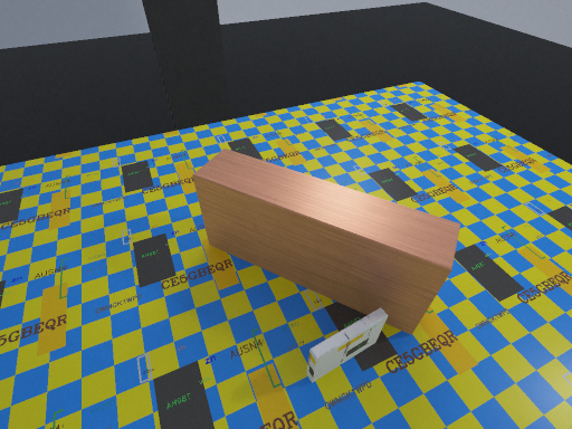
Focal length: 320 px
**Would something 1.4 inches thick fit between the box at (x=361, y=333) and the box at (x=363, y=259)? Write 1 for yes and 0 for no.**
0

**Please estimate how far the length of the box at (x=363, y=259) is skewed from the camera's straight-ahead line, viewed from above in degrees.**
63

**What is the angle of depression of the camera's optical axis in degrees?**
45

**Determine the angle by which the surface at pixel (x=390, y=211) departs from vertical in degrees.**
90

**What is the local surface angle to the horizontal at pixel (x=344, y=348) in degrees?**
89

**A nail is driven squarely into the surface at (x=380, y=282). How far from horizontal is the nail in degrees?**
0

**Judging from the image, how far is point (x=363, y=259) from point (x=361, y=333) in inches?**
2.3

